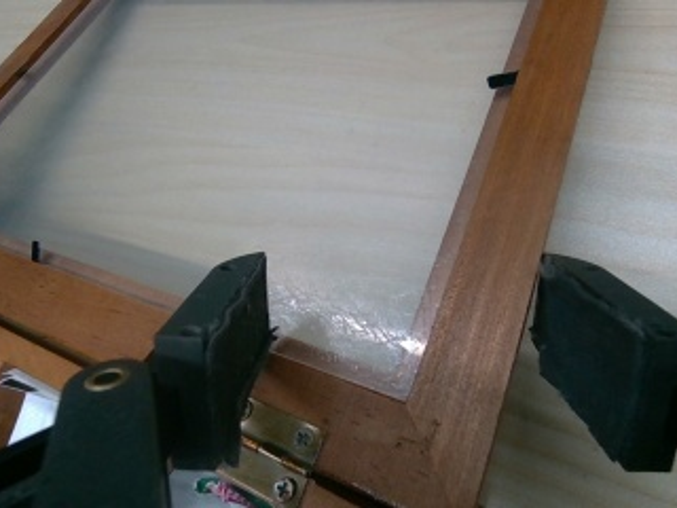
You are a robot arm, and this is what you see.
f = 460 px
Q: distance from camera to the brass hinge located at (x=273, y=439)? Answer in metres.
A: Roughly 0.094 metres.
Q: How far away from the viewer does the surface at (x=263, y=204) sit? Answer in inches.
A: Depth: 7.1 inches.
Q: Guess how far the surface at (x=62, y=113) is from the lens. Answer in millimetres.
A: Depth: 250 millimetres.
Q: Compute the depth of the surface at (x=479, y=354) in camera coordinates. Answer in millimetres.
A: Its depth is about 90 millimetres.
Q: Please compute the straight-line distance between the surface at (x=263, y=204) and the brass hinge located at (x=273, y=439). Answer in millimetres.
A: approx 104 millimetres
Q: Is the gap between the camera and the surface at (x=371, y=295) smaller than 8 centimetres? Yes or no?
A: no
